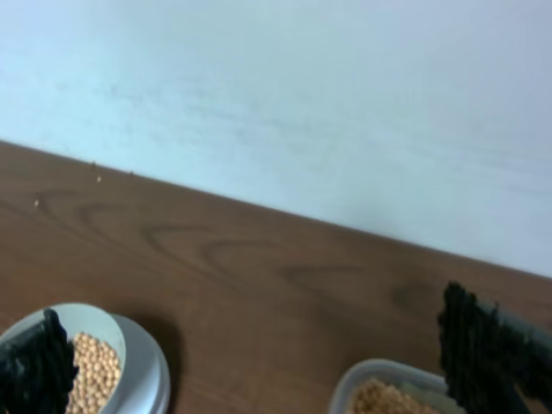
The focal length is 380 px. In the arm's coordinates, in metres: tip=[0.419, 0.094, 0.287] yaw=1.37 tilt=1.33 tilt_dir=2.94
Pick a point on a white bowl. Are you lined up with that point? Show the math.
White bowl: at (85, 319)
Spot straight below the gripper: below the image
Offset right in the image: about -0.145 m
Offset up in the image: about 0.149 m
Image right, in the arm's axes = (cos(yaw), sin(yaw)) = (cos(1.37), sin(1.37)) = (0.199, 0.980)
Image up, in the arm's axes = (-sin(yaw), cos(yaw)) = (-0.980, 0.199)
Move = offset right * image right + offset up * image up = -0.145 * (0.199, 0.980) + 0.149 * (-0.980, 0.199) = (-0.175, -0.112) m
New position = tip + move = (0.419, 0.094) + (-0.175, -0.112) = (0.244, -0.018) m
Distance to move = sqrt((-0.175)^2 + (-0.112)^2) = 0.208 m
Lined up (within 0.02 m)? 0.208 >= 0.02, so no
